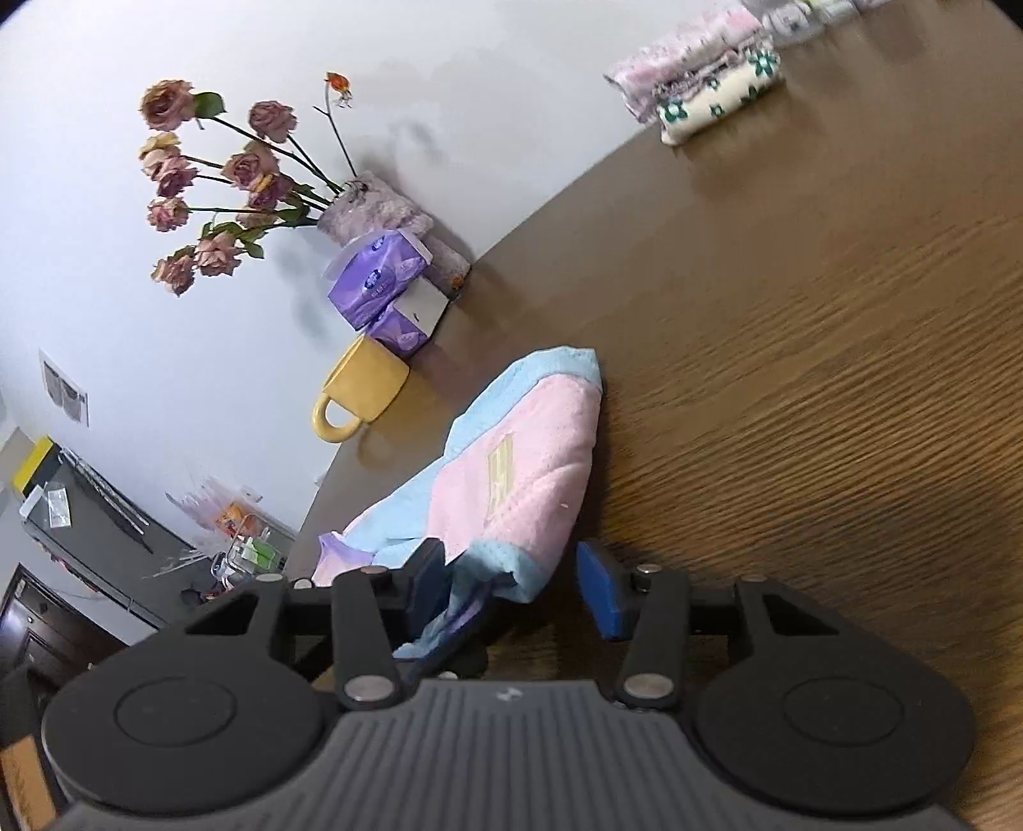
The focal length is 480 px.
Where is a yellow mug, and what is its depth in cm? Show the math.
Pixel: (365, 390)
Edges: (320, 439), (389, 350)
Size in the image = sqrt((389 - 320)**2 + (439 - 350)**2) = 113 px
Physical size ~ 14.7 cm
Distance = focal length * physical size / size in the image = 480 * 14.7 / 113 = 62.4 cm
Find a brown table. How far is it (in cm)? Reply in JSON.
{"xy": [800, 320], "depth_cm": 17.0}
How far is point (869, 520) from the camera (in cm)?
10.7
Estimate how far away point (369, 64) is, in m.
0.556
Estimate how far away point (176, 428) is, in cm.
139.3
